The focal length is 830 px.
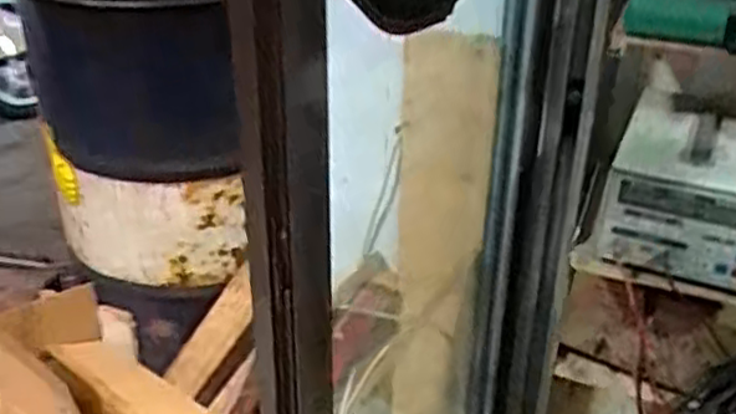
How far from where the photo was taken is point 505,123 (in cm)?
134.0

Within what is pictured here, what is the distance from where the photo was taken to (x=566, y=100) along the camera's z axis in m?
1.333

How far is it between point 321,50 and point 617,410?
1.241 metres

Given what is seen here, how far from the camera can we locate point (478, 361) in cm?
158.9

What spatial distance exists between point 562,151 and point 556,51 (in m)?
0.176

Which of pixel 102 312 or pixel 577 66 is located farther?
pixel 102 312

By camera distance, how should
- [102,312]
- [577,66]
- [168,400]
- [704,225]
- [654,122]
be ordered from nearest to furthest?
[704,225]
[654,122]
[577,66]
[168,400]
[102,312]

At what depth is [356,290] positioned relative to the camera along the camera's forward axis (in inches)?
58.61

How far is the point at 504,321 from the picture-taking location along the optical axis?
1549 millimetres

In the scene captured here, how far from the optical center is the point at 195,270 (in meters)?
1.577

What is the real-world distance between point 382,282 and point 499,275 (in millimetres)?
211

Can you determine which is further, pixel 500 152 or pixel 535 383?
pixel 535 383

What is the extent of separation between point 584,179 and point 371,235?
0.413 metres

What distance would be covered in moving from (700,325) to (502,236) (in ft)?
1.212

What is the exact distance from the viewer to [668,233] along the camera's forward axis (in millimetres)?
1075

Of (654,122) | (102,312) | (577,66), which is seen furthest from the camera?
(102,312)

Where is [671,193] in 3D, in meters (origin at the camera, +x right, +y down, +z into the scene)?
(0.384, -0.017, 1.051)

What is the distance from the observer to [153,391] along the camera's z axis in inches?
59.15

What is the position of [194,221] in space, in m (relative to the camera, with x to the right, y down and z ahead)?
(-0.326, 0.028, 1.550)

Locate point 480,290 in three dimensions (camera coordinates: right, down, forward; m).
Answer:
(0.204, 0.151, 1.503)

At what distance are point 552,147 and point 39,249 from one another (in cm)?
169.9

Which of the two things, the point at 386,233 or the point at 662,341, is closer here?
the point at 662,341

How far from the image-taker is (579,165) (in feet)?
4.619
